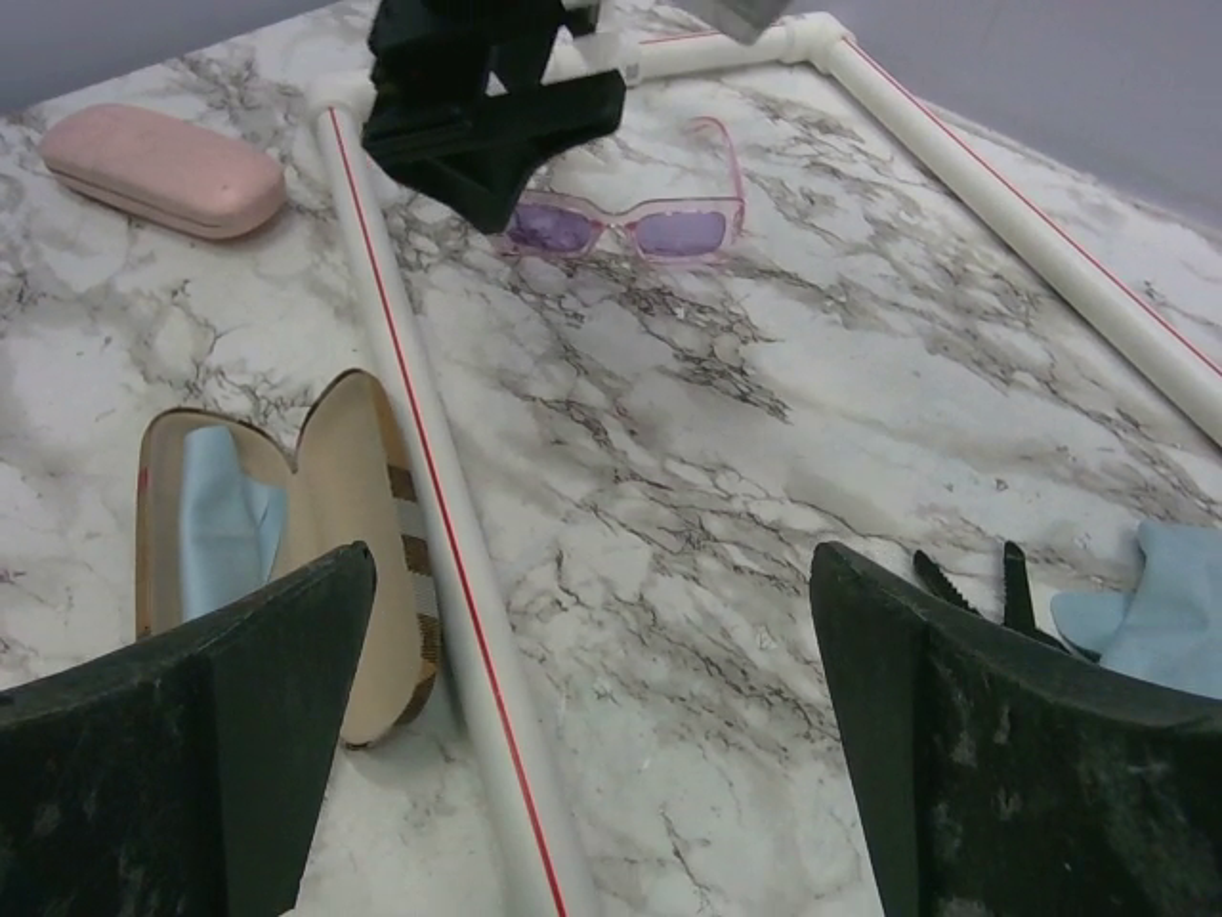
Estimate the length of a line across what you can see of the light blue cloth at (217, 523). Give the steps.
True span ≈ 4.2 cm
Edges: (180, 523), (283, 523)
Apparent span = 283 − 180 = 103 px
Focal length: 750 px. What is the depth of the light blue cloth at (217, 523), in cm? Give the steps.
Distance = focal length × true span ÷ apparent span = 750 × 4.2 ÷ 103 = 30.6 cm
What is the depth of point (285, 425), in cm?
35.8
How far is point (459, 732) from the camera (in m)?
0.28
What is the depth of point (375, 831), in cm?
25.5
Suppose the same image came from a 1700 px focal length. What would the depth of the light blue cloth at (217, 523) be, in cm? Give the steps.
Distance = focal length × true span ÷ apparent span = 1700 × 4.2 ÷ 103 = 69.3 cm
